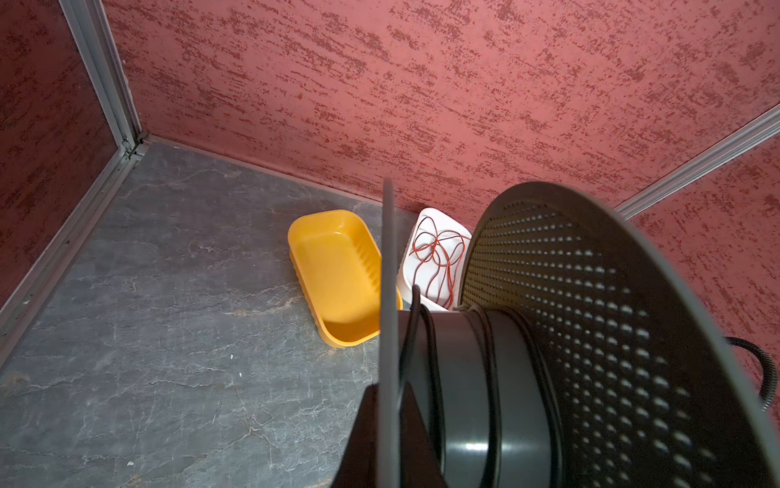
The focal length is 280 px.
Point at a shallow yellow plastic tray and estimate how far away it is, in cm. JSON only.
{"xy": [334, 251], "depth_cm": 58.8}
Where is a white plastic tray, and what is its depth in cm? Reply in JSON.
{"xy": [445, 222], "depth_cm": 70.9}
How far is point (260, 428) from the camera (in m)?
0.397
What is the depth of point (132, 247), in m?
0.441
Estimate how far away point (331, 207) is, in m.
0.646
